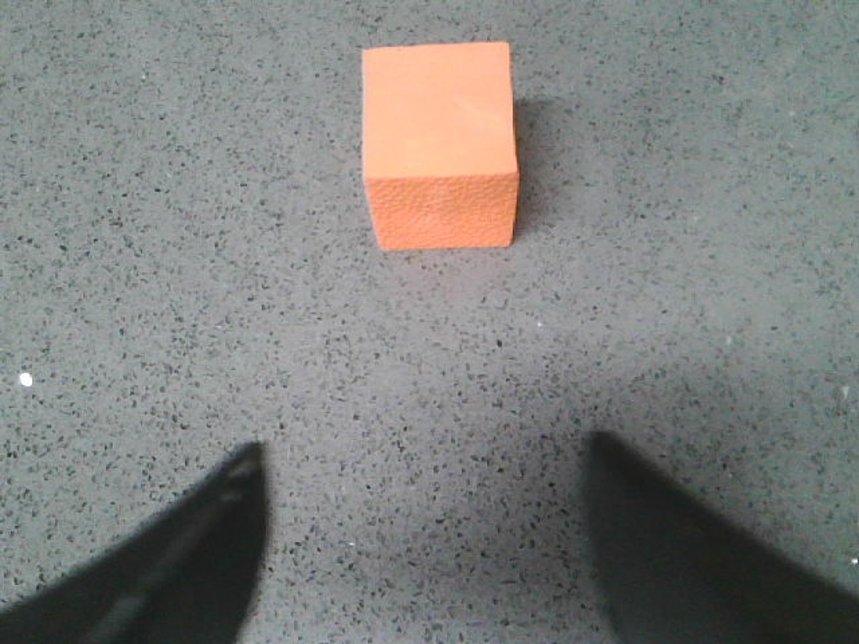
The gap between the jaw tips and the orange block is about 16.7 centimeters.
